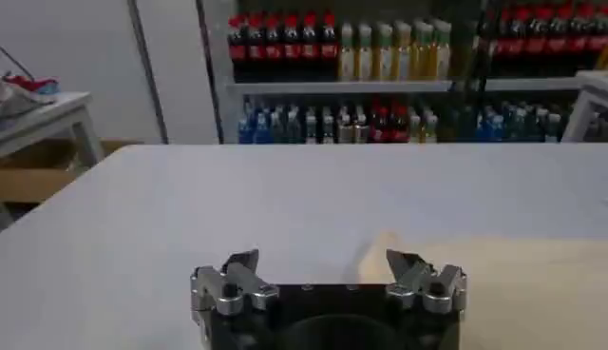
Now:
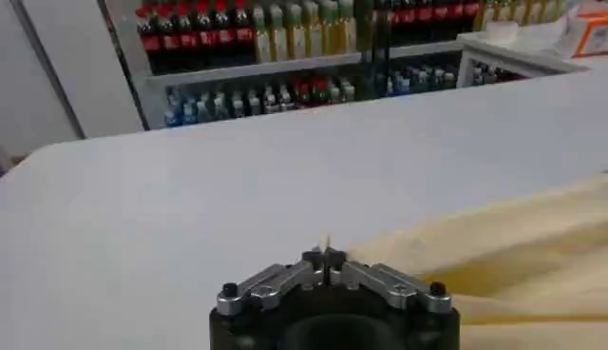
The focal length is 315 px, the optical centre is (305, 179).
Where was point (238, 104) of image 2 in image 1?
[312, 120]
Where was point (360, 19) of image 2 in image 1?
[456, 45]
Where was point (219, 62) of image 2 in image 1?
[300, 76]
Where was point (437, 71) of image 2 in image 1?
[539, 110]
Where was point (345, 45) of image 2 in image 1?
[435, 71]
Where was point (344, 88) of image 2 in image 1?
[426, 117]
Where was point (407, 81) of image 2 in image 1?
[500, 117]
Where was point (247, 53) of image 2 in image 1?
[329, 70]
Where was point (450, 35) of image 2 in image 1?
[562, 72]
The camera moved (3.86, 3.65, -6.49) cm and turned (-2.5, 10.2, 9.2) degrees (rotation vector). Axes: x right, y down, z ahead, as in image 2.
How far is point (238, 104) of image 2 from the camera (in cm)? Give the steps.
Same point in image 1: (312, 120)
Lens distortion: small
Corrected for the turn = (312, 120) rotated by (2.5, -10.2, -9.2) degrees = (245, 109)
Shift in x = 245 - 238 = 7 px, too small to triangulate
Depth ≈ 136.0 cm
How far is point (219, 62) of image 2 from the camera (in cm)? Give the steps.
Same point in image 1: (300, 76)
Lens distortion: small
Corrected for the turn = (300, 76) rotated by (2.5, -10.2, -9.2) degrees = (224, 65)
Shift in x = 224 - 219 = 5 px, too small to triangulate
Depth ≈ 127.2 cm
